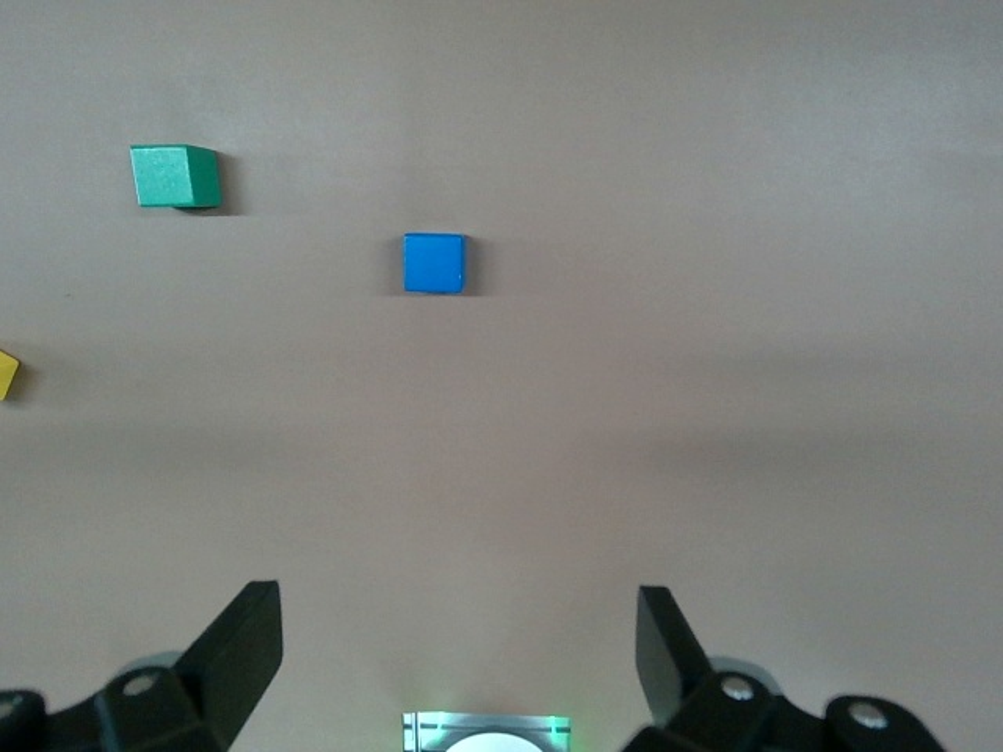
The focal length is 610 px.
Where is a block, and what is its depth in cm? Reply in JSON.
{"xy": [176, 176], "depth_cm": 50.2}
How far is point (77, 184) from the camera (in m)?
0.555
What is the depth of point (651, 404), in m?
0.598
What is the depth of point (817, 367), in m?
0.585
